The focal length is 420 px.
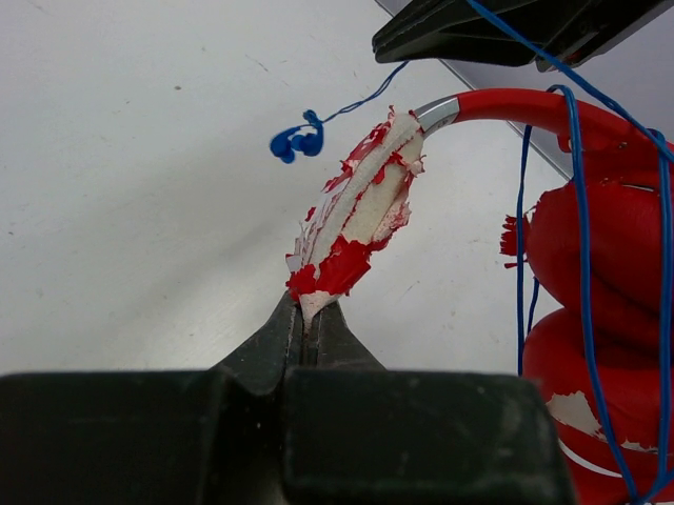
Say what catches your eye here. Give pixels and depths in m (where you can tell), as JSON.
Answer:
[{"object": "thin blue cable", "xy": [582, 210]}, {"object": "frayed red-and-white headband", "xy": [353, 225], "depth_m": 0.126}, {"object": "plug", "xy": [296, 142]}]

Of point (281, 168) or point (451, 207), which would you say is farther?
point (451, 207)

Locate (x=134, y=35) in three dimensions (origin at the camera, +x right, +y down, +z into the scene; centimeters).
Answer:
(-21.6, -24.6, 45.4)

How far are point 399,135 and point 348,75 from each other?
471 mm

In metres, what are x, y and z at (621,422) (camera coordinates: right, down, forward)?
(0.103, 0.058, 0.143)

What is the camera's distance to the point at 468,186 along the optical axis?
526mm

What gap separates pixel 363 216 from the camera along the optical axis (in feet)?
0.413

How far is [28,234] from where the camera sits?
32.6 cm

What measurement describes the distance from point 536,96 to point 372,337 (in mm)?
286

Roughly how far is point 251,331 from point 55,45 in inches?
13.93

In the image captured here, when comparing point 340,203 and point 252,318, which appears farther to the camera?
point 252,318

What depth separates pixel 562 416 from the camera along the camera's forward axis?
15.7cm

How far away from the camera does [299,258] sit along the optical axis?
133 millimetres

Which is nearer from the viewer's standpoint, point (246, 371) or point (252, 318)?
point (246, 371)

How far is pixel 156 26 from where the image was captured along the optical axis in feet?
1.545

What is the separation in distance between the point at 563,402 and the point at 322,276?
4.29 inches

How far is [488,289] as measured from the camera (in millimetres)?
460

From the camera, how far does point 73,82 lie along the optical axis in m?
0.401
